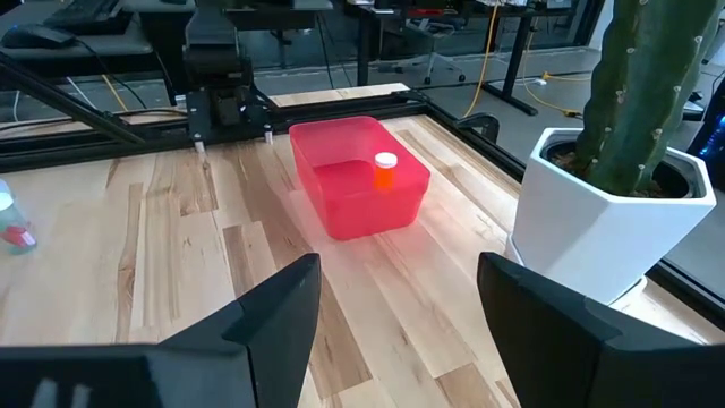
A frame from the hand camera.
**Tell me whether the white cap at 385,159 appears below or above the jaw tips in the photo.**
Above.

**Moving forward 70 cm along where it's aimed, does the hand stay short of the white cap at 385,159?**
No.

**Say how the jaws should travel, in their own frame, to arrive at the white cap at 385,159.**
Right by 0.7 cm; down by 4.7 cm; forward by 33.4 cm.

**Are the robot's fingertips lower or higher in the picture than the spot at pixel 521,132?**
Lower.

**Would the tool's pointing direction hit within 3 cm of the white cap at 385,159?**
No.

